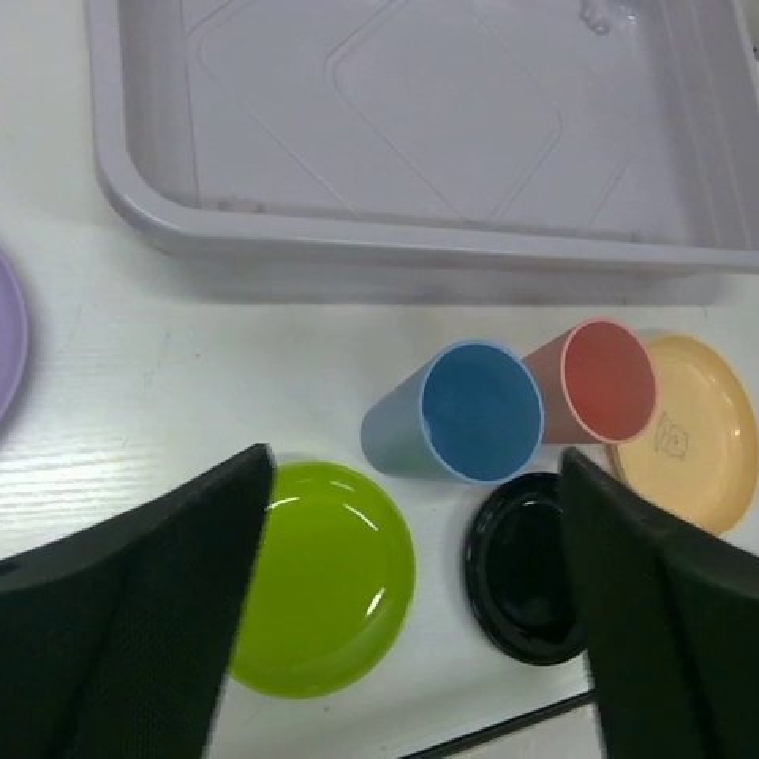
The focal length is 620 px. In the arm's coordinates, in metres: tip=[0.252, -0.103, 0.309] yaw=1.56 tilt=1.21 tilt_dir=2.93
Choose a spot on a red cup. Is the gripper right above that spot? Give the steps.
Red cup: at (609, 380)
Going straight down, the gripper lands at: (211, 519)
Error right in the picture ≈ 0.261 m
Error up in the picture ≈ 0.108 m
Picture right, in the arm's axes = (cos(yaw), sin(yaw)) = (cos(1.56), sin(1.56)) = (0.011, 1.000)
Picture up, in the arm's axes = (-sin(yaw), cos(yaw)) = (-1.000, 0.011)
Move = error right * picture right + error up * picture up = 0.261 * (0.011, 1.000) + 0.108 * (-1.000, 0.011) = (-0.105, 0.262) m
Goal = tip + move = (0.252, -0.103) + (-0.105, 0.262) = (0.147, 0.159) m
Length of the move = sqrt((-0.105)^2 + 0.262^2) = 0.282 m
Lined up (within 0.02 m)? 0.282 >= 0.02, so no
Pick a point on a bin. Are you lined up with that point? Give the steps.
Bin: at (405, 245)
Going straight down, the gripper lands at: (211, 519)
Error right in the picture ≈ 0.079 m
Error up in the picture ≈ 0.162 m
Picture right, in the arm's axes = (cos(yaw), sin(yaw)) = (cos(1.56), sin(1.56)) = (0.011, 1.000)
Picture up, in the arm's axes = (-sin(yaw), cos(yaw)) = (-1.000, 0.011)
Move = error right * picture right + error up * picture up = 0.079 * (0.011, 1.000) + 0.162 * (-1.000, 0.011) = (-0.161, 0.081) m
Goal = tip + move = (0.252, -0.103) + (-0.161, 0.081) = (0.091, -0.022) m
Length of the move = sqrt((-0.161)^2 + 0.081^2) = 0.180 m
Lined up (within 0.02 m)? 0.180 >= 0.02, so no
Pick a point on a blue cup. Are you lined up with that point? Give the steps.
Blue cup: at (476, 408)
Going straight down, the gripper lands at: (211, 519)
Error right in the picture ≈ 0.155 m
Error up in the picture ≈ 0.078 m
Picture right, in the arm's axes = (cos(yaw), sin(yaw)) = (cos(1.56), sin(1.56)) = (0.011, 1.000)
Picture up, in the arm's axes = (-sin(yaw), cos(yaw)) = (-1.000, 0.011)
Move = error right * picture right + error up * picture up = 0.155 * (0.011, 1.000) + 0.078 * (-1.000, 0.011) = (-0.076, 0.156) m
Goal = tip + move = (0.252, -0.103) + (-0.076, 0.156) = (0.176, 0.053) m
Length of the move = sqrt((-0.076)^2 + 0.156^2) = 0.174 m
Lined up (within 0.02 m)? 0.174 >= 0.02, so no
